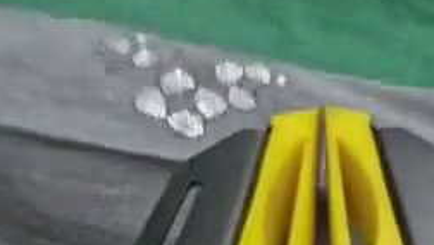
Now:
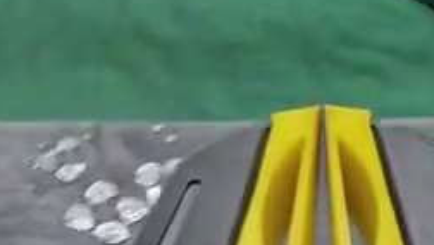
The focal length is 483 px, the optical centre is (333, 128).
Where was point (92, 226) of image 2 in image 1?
[164, 114]
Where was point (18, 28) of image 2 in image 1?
out of view
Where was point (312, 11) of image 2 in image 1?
out of view
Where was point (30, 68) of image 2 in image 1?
out of view
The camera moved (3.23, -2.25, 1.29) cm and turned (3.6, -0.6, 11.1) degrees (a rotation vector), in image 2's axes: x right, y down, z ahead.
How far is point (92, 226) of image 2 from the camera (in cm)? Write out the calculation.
Match in image 1: (164, 114)
Lens distortion: too large to triangulate
Depth ≈ 18.4 cm
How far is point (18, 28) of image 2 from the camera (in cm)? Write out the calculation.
Match in image 1: out of view, so can't triangulate
Depth ≈ 24.4 cm
